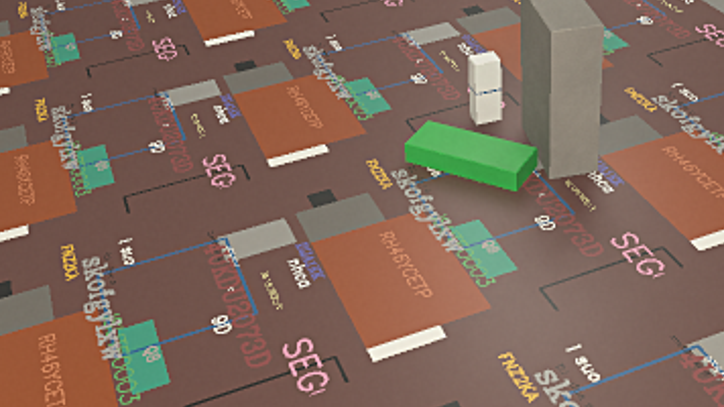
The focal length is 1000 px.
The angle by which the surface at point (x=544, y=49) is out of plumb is 0°.
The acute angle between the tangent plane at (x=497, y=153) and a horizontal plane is 0°.
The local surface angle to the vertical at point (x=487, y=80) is 0°.
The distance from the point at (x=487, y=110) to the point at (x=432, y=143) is 7.1cm.
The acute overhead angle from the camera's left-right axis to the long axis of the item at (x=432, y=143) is 33°.
